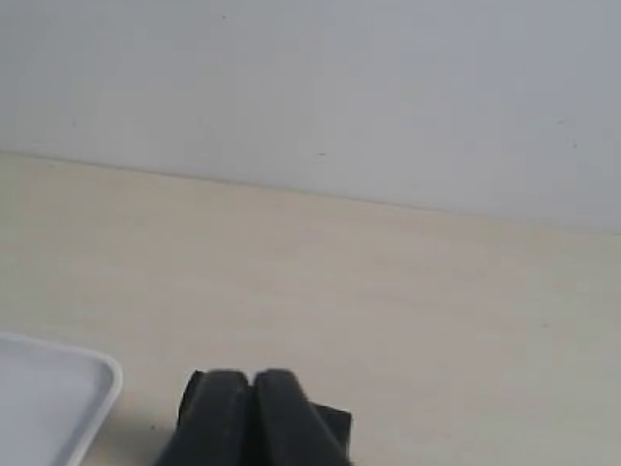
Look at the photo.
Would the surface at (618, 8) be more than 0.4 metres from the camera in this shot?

Yes

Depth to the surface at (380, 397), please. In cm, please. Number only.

53.0

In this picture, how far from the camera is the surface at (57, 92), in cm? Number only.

72.9

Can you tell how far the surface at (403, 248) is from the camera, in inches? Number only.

26.6

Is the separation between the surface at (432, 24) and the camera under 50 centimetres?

No

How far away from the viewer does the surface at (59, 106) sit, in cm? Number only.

73.8

